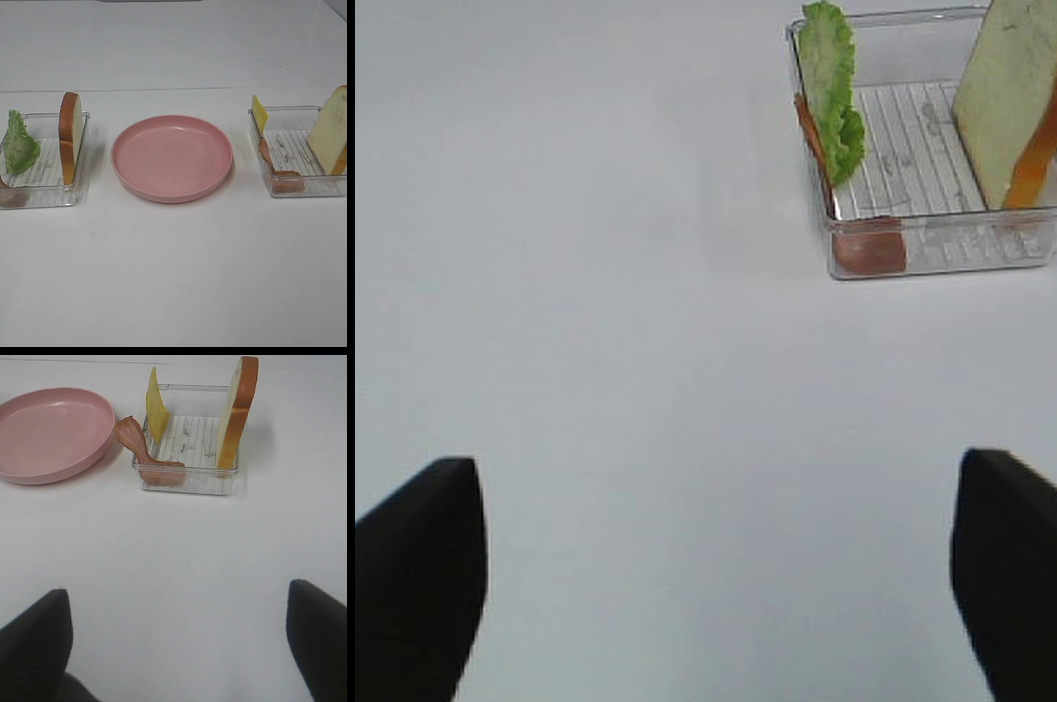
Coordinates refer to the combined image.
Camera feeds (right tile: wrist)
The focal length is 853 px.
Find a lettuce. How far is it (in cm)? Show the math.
Pixel: (832, 83)
Endpoints: (820, 2), (842, 185)
Size in the image = √((842 − 820)² + (185 − 2)²) = 184 px
True size ≈ 10.6 cm
Distance from the camera = focal length × true size / size in the image = 853 × 10.6 / 184 = 49.1 cm
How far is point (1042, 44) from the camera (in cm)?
43.7
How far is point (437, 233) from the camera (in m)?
0.50
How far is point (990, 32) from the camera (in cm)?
49.8
